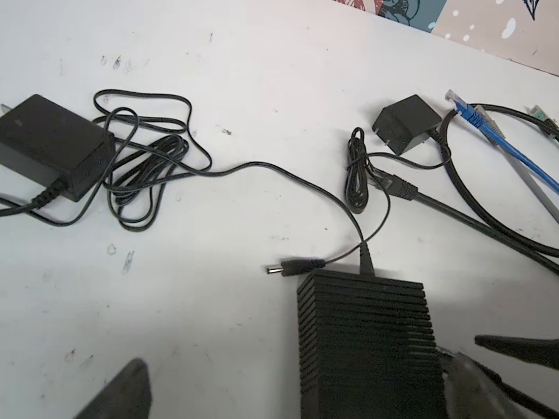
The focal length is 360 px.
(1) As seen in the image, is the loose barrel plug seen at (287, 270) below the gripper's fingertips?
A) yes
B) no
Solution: B)
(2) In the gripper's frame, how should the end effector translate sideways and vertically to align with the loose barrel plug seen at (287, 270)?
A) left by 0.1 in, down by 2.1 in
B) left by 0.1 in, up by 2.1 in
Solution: A)
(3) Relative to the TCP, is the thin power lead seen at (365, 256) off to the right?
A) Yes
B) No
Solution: A)
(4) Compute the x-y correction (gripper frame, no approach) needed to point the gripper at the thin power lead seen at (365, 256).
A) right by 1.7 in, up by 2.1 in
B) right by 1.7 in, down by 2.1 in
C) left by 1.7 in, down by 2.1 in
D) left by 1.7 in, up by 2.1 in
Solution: B)
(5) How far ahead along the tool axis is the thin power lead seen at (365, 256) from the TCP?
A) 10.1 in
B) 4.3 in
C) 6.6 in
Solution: B)
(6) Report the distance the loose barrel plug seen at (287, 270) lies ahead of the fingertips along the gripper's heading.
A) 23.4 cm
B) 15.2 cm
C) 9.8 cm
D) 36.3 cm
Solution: C)
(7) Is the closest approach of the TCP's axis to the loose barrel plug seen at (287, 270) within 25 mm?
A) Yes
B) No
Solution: B)
